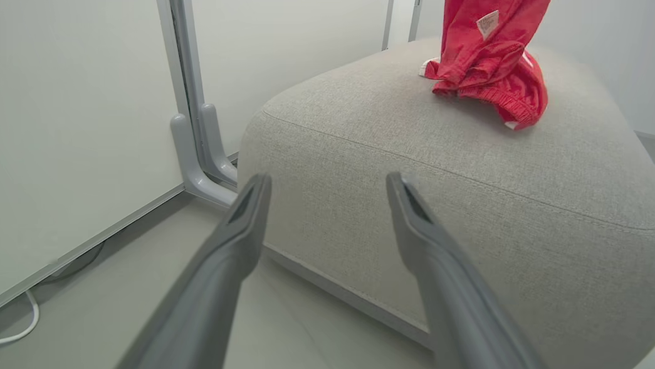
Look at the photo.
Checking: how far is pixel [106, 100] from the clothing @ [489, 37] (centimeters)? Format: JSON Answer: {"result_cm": 58.5}
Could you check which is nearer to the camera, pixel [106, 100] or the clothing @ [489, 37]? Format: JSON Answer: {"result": "clothing @ [489, 37]"}
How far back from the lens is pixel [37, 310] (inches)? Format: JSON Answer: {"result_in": 20.9}
